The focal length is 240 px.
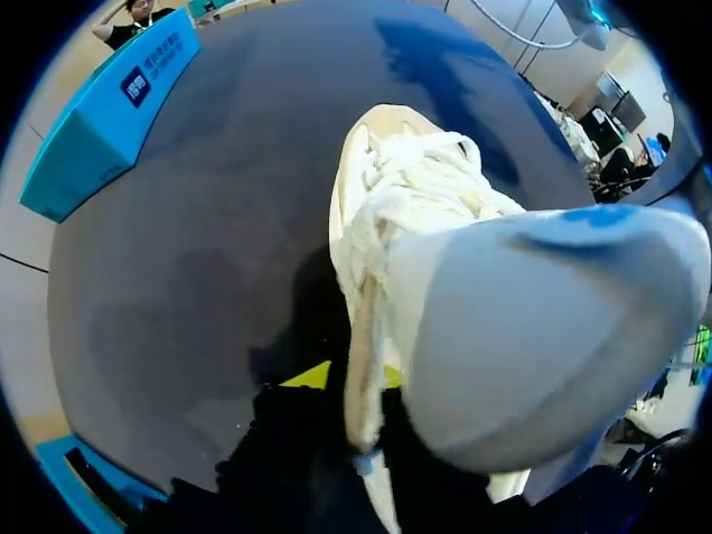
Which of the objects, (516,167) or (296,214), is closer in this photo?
(296,214)

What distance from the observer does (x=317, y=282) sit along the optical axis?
6.50 inches

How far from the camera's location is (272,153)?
0.611 feet

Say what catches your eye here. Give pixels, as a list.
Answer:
- shoe (413, 199)

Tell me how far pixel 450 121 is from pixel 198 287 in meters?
0.29

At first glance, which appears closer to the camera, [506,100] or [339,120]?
[339,120]

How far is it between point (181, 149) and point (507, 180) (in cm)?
35.1

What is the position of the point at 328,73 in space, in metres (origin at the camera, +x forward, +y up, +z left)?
(0.217, 0.238, 0.033)

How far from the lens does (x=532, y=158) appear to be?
20.8cm

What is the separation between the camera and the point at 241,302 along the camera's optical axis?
159 mm

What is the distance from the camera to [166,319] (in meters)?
0.15

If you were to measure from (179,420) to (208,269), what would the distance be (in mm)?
143

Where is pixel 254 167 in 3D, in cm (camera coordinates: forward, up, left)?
(18.3, 8.8, 8.9)

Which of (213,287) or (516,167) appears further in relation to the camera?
(516,167)

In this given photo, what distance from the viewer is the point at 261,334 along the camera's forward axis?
155 mm

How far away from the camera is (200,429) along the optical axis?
0.13 meters

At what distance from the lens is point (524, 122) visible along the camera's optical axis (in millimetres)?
224

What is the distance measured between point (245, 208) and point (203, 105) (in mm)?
193
